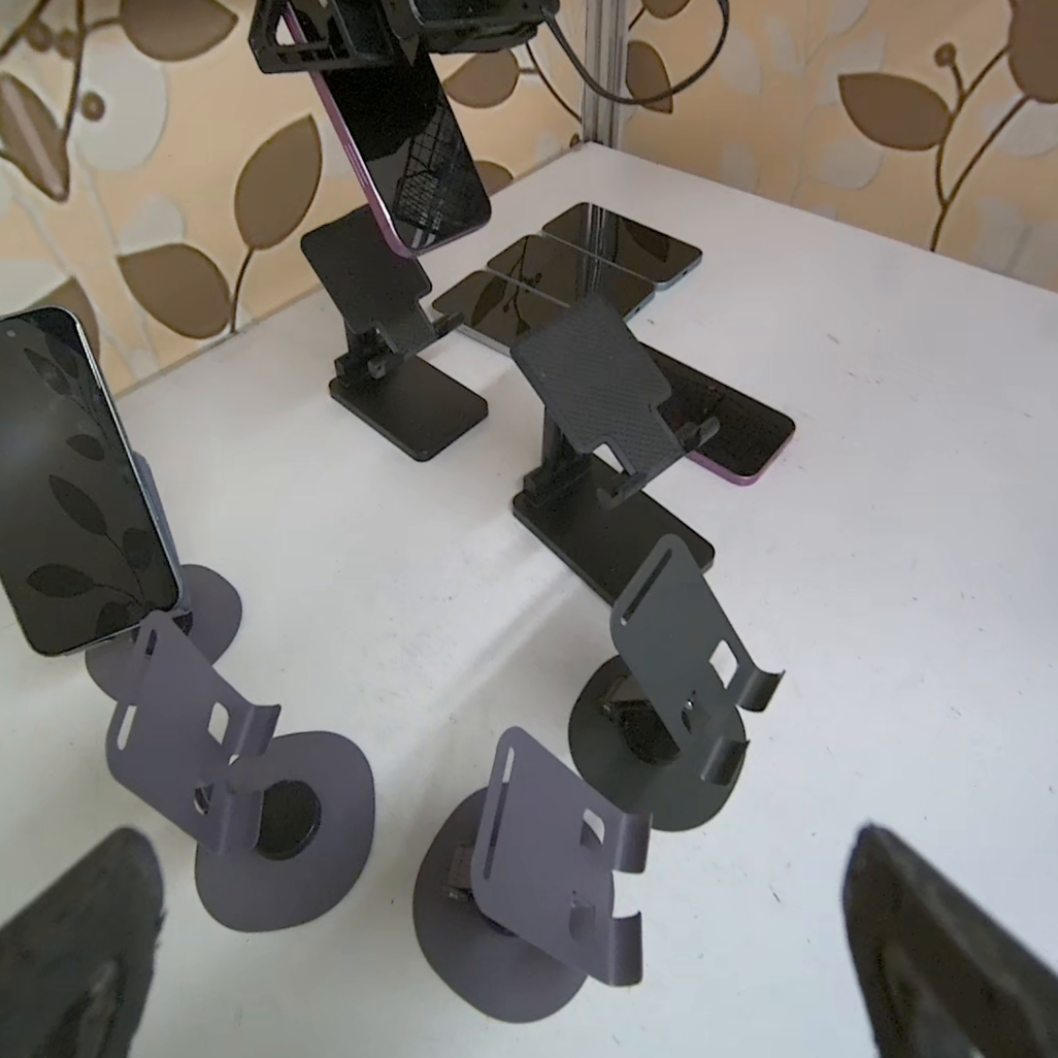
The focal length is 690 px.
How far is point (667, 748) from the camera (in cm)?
33.0
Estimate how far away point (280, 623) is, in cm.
40.1
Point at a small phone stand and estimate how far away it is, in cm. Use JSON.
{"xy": [517, 920], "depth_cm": 22.7}
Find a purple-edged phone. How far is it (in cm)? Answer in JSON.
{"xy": [393, 117], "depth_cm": 31.6}
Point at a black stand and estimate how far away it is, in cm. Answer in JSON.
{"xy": [399, 395], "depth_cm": 51.9}
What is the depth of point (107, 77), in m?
0.480
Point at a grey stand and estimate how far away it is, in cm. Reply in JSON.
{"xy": [654, 778], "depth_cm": 32.9}
